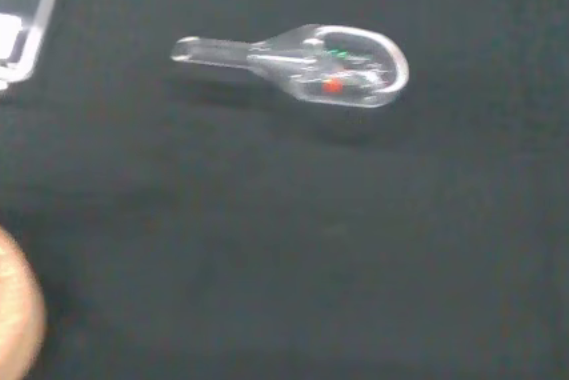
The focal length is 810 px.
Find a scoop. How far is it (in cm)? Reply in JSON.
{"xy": [315, 63], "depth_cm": 38.1}
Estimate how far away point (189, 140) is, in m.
0.372
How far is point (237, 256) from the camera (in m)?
0.351
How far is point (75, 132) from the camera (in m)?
0.364
